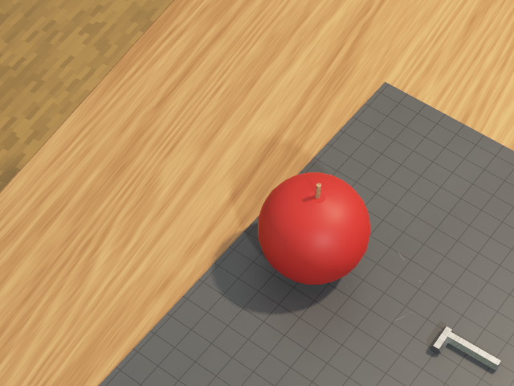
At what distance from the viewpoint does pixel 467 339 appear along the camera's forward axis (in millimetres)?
624

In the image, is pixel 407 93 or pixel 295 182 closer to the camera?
pixel 295 182

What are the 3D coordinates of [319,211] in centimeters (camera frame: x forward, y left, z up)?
(60.4, -3.3, -1.0)

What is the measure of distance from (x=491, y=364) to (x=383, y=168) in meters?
0.146

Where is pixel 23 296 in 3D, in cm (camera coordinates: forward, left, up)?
(63.5, 13.0, -5.8)

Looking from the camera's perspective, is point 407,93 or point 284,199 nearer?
point 284,199

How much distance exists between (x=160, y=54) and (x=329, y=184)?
7.59 inches

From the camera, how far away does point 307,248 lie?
60.3cm

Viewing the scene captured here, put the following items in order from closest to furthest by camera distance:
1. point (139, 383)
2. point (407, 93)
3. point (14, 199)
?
1. point (139, 383)
2. point (14, 199)
3. point (407, 93)

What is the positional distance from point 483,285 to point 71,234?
23.9cm

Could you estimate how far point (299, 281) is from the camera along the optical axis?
625 mm

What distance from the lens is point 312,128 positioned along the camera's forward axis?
71.7 centimetres

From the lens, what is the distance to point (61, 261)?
2.131 ft

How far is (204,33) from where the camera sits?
0.767 metres

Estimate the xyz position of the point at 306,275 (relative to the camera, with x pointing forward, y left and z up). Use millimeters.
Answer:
(613, -27, -44)

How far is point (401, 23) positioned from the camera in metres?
0.778

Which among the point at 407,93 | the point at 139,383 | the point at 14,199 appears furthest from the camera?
the point at 407,93

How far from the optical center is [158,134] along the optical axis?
27.97 inches

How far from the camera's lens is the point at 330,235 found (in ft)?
1.975

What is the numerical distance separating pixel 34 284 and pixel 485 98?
31.2 cm

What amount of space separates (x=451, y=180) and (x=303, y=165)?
91mm

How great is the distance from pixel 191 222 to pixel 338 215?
0.104 meters

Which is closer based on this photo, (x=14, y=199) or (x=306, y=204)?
(x=306, y=204)
